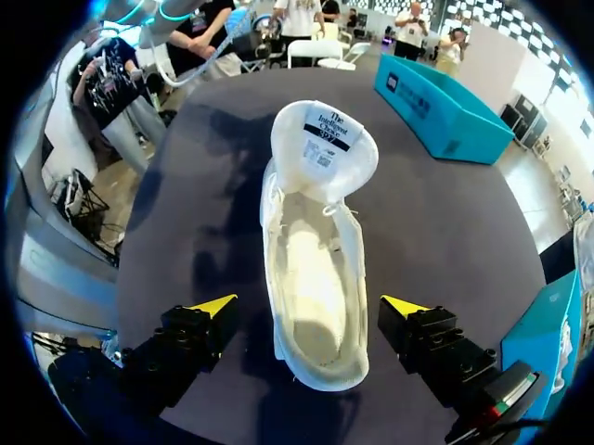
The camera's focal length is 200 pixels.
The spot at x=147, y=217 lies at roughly twenty-six centimetres from the camera.
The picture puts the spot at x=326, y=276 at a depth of twenty-two centimetres.
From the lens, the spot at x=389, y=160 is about thirty-three centimetres away.
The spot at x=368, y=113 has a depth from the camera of forty-one centimetres.
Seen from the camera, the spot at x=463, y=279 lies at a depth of twenty-three centimetres.
